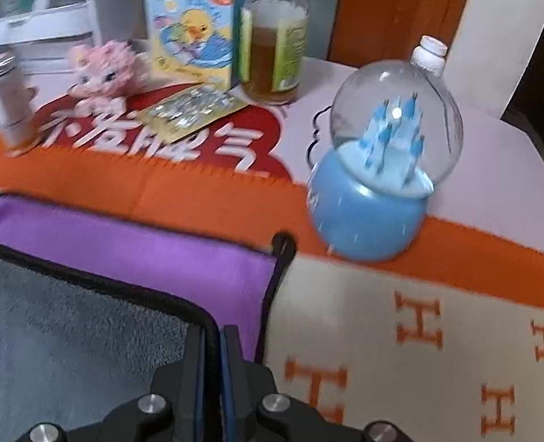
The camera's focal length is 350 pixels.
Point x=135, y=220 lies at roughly 0.273 m from the camera.
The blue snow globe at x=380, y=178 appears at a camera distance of 0.239 m.
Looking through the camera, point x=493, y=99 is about 0.518 m away.
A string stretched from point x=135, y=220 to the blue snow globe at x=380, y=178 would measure 0.196 m.
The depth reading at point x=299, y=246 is 0.287 m.
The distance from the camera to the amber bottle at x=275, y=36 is 0.334 m.
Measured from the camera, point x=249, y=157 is 0.347 m away.
